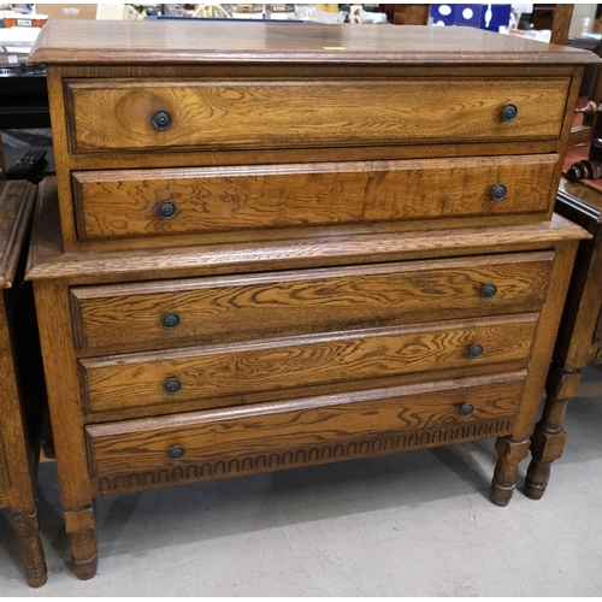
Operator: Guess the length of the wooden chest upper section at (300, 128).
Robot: 0.83 m
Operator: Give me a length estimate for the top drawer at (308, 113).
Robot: 0.78 m
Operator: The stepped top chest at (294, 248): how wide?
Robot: 0.91 m
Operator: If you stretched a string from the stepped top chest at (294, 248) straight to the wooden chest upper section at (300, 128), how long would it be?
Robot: 0.20 m
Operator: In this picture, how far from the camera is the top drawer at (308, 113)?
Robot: 1.73 m
